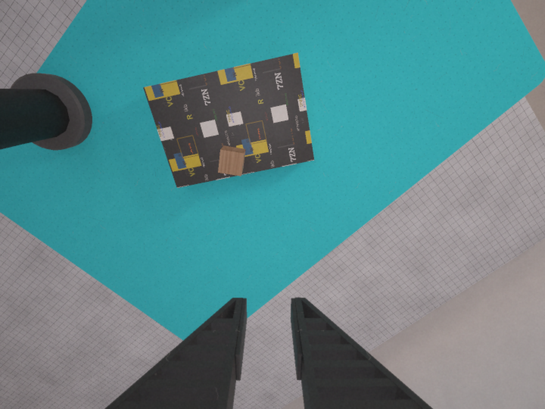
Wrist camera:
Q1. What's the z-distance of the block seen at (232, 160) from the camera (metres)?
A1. About 0.339 m from the camera.

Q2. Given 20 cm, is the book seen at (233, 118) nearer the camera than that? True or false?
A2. false

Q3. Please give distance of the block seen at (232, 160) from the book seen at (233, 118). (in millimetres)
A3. About 53 mm apart.

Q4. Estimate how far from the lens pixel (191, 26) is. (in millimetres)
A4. 340 mm, roughly.

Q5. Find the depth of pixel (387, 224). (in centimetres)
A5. Pixel (387, 224) sits about 43.6 cm away.

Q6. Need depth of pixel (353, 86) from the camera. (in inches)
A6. About 14.4 in.

